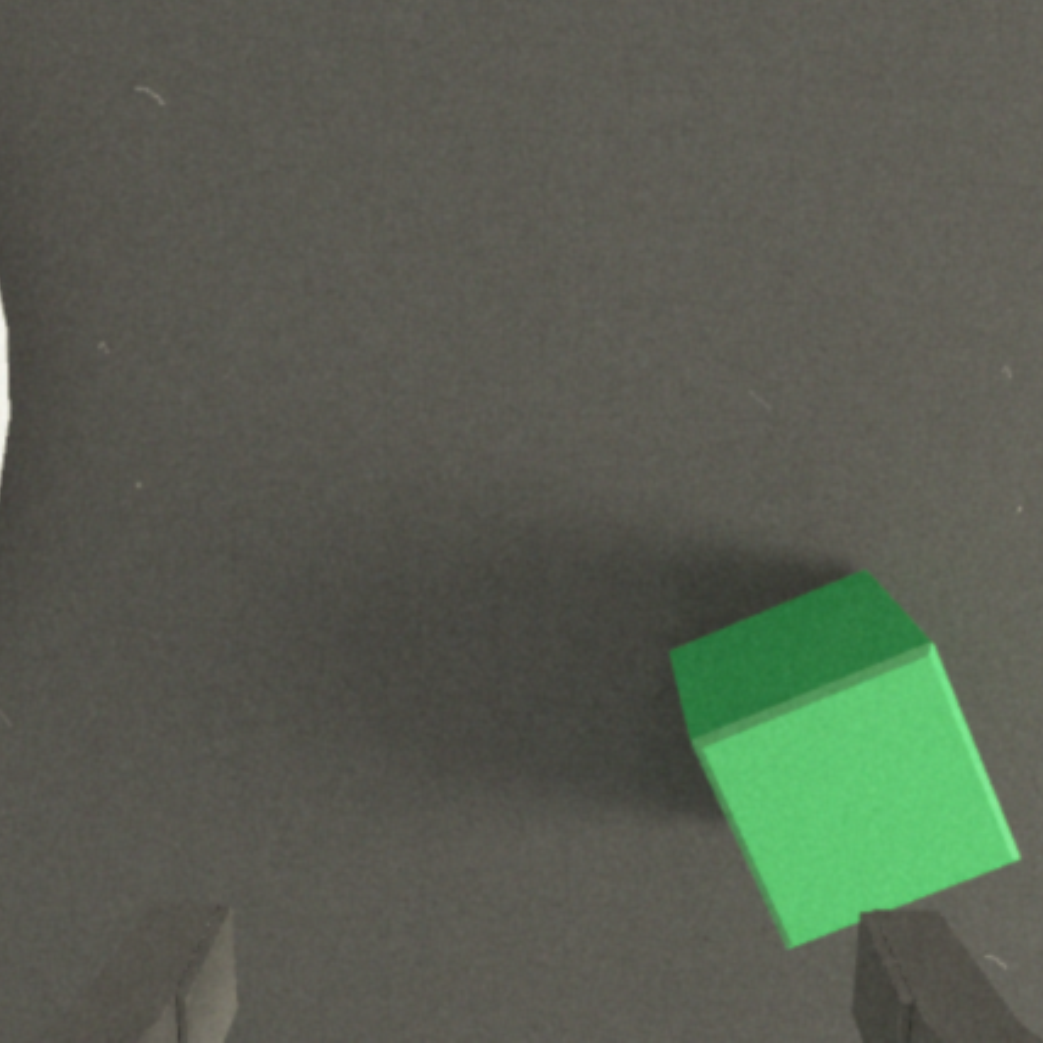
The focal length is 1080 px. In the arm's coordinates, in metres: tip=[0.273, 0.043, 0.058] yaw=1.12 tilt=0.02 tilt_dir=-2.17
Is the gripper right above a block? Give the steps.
Block: pixel (839, 756)
Spot straight below the gripper: (555, 662)
Offset right in the picture ≈ 0.051 m
Offset up in the picture ≈ 0.002 m
Picture right, in the arm's axes = (cos(yaw), sin(yaw)) = (cos(1.12), sin(1.12)) = (0.436, 0.900)
Picture up, in the arm's axes = (-sin(yaw), cos(yaw)) = (-0.900, 0.436)
Move = offset right × picture right + offset up × picture up = 0.051 × (0.436, 0.900) + 0.002 × (-0.900, 0.436) = (0.020, 0.047) m
Goal = tip + move = (0.273, 0.043) + (0.020, 0.047) = (0.293, 0.090) m
Distance to move = √(0.020² + 0.047²) = 0.051 m
Lined up (within 0.02 m)? 0.051 ≥ 0.02, so no
